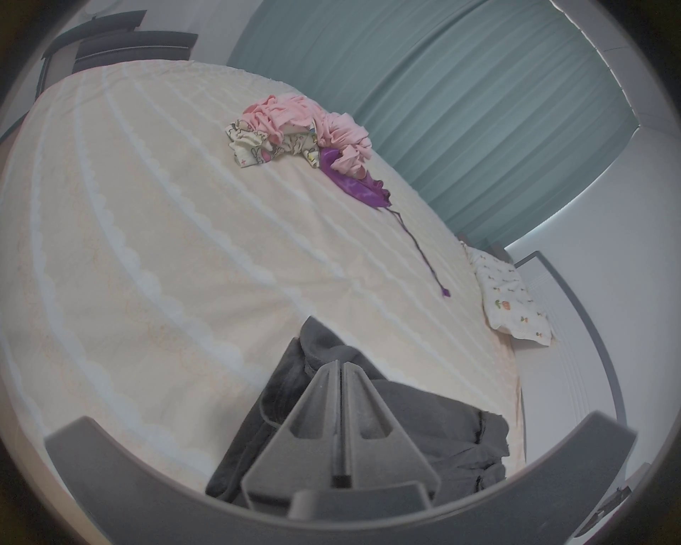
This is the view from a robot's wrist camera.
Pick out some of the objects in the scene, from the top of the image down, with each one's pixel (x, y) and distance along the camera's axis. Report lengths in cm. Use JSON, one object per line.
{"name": "pink clothing", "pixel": [273, 116], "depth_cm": 23.6}
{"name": "purple fabric pouch", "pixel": [370, 192], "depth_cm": 41.5}

